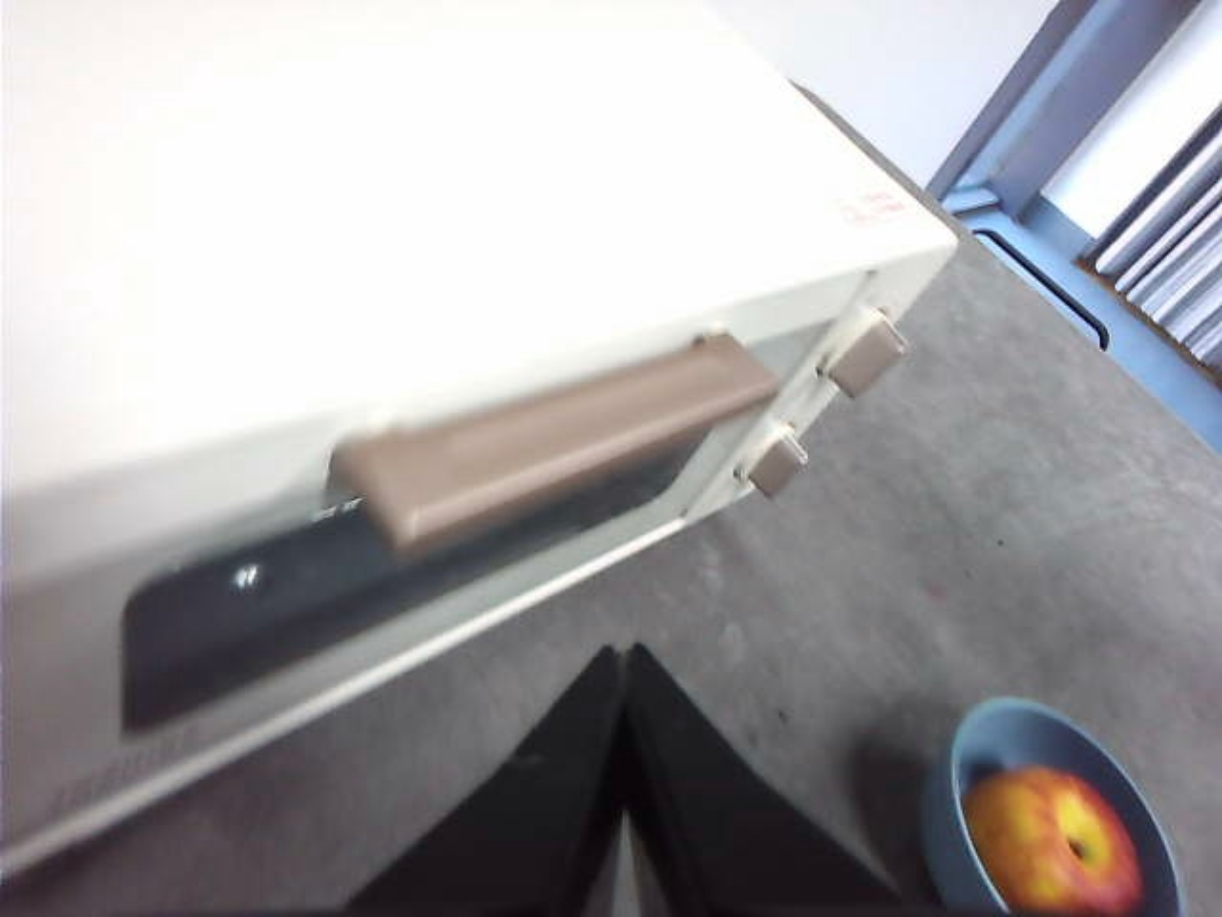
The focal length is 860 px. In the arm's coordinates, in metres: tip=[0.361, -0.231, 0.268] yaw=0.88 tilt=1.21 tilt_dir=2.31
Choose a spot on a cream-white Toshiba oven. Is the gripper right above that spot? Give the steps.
Cream-white Toshiba oven: at (413, 306)
Going straight down, the gripper lands at: (561, 781)
Offset right in the picture ≈ -0.045 m
Offset up in the picture ≈ 0.107 m
Picture right, in the arm's axes = (cos(yaw), sin(yaw)) = (cos(0.88), sin(0.88)) = (0.637, 0.771)
Picture up, in the arm's axes = (-sin(yaw), cos(yaw)) = (-0.771, 0.637)
Move = offset right * picture right + offset up * picture up = -0.045 * (0.637, 0.771) + 0.107 * (-0.771, 0.637) = (-0.111, 0.033) m
Target = tip + move = (0.361, -0.231) + (-0.111, 0.033) = (0.250, -0.198) m
Distance to move = sqrt((-0.111)^2 + 0.033^2) = 0.116 m
Lined up (within 0.02 m)? 0.116 >= 0.02, so no
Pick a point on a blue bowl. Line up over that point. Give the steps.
Blue bowl: at (1007, 734)
Going straight down, the gripper lands at: (561, 781)
Offset right in the picture ≈ 0.271 m
Offset up in the picture ≈ 0.150 m
Picture right, in the arm's axes = (cos(yaw), sin(yaw)) = (cos(0.88), sin(0.88)) = (0.637, 0.771)
Picture up, in the arm's axes = (-sin(yaw), cos(yaw)) = (-0.771, 0.637)
Move = offset right * picture right + offset up * picture up = 0.271 * (0.637, 0.771) + 0.150 * (-0.771, 0.637) = (0.057, 0.304) m
Target = tip + move = (0.361, -0.231) + (0.057, 0.304) = (0.418, 0.073) m
Distance to move = sqrt(0.057^2 + 0.304^2) = 0.309 m
Already lined up (within 0.02 m)? 0.309 >= 0.02, so no
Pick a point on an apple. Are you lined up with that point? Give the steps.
Apple: at (1054, 849)
Going straight down, the gripper lands at: (561, 781)
Offset right in the picture ≈ 0.257 m
Offset up in the picture ≈ 0.086 m (measured parallel to the ground, though from here the point appears below the landing spot)
Picture right, in the arm's axes = (cos(yaw), sin(yaw)) = (cos(0.88), sin(0.88)) = (0.637, 0.771)
Picture up, in the arm's axes = (-sin(yaw), cos(yaw)) = (-0.771, 0.637)
Move = offset right * picture right + offset up * picture up = 0.257 * (0.637, 0.771) + 0.086 * (-0.771, 0.637) = (0.097, 0.253) m
Target = tip + move = (0.361, -0.231) + (0.097, 0.253) = (0.458, 0.022) m
Distance to move = sqrt(0.097^2 + 0.253^2) = 0.271 m
Lined up (within 0.02 m)? 0.271 >= 0.02, so no
